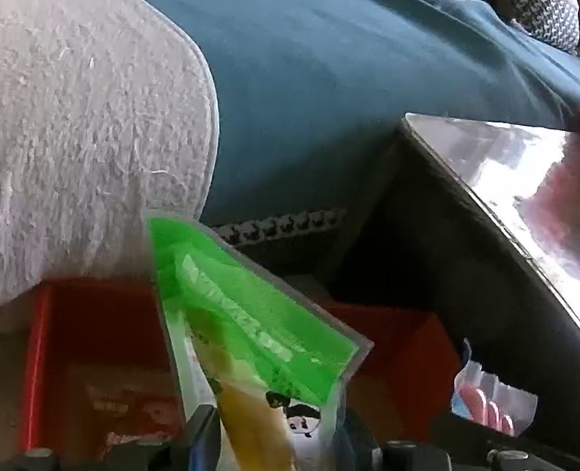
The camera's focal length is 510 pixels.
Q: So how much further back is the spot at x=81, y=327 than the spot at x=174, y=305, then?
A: around 5.8 inches
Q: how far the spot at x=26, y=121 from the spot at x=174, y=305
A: around 5.7 inches
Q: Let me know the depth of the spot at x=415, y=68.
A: around 17.2 inches
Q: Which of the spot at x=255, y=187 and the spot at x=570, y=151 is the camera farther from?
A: the spot at x=570, y=151
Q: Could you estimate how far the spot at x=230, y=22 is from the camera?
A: around 13.1 inches
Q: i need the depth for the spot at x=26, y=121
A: around 8.9 inches
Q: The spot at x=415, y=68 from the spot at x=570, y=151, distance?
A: around 9.6 inches
